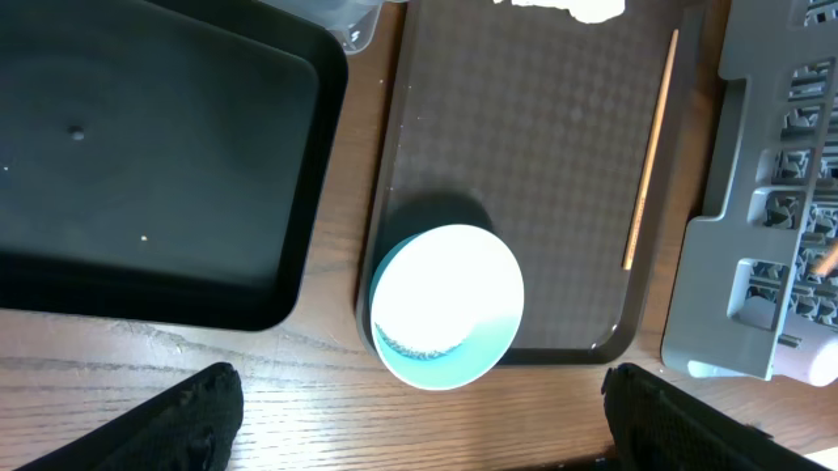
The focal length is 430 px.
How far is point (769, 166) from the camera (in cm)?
40.2
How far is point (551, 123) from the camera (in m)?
0.368
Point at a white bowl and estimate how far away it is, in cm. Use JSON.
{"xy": [447, 289], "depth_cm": 33.3}
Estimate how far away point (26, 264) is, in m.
0.236
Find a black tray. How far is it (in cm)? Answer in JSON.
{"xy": [173, 96], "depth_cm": 25.3}
